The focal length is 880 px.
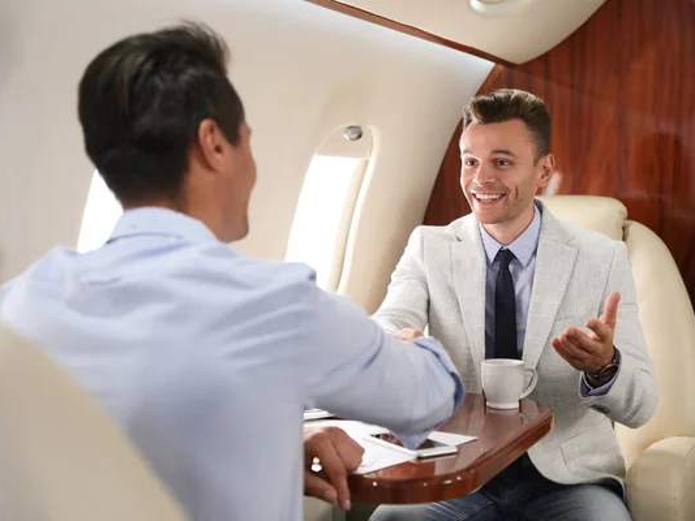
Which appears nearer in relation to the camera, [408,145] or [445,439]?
[445,439]

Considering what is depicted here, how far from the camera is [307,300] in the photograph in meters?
1.14

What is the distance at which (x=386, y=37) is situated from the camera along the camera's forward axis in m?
3.07

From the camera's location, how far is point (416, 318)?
95.8 inches

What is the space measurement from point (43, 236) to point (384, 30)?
4.72 ft

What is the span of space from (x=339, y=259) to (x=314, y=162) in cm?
42

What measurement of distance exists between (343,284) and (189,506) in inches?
94.9

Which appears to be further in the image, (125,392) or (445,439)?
(445,439)

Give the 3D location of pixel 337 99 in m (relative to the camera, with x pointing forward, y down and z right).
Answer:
(3.07, -0.56, -0.04)

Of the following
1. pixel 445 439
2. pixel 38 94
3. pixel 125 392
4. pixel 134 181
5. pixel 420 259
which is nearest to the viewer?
pixel 125 392

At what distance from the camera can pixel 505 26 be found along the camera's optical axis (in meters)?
3.06

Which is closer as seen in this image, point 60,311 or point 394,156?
point 60,311

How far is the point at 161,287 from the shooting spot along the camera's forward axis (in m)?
1.11

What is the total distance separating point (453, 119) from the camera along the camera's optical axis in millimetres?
3735

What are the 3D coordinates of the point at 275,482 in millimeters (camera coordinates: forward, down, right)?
(1151, 290, -94)

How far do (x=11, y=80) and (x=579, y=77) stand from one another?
7.42 feet

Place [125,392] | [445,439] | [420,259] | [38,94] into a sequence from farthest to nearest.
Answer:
[420,259] → [38,94] → [445,439] → [125,392]

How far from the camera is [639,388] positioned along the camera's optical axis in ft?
6.86

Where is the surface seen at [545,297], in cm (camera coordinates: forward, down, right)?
(233, 10, 52)

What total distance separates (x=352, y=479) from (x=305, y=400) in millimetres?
321

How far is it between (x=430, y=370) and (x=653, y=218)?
221 cm

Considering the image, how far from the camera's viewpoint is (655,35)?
129 inches

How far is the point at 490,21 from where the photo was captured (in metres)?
2.97
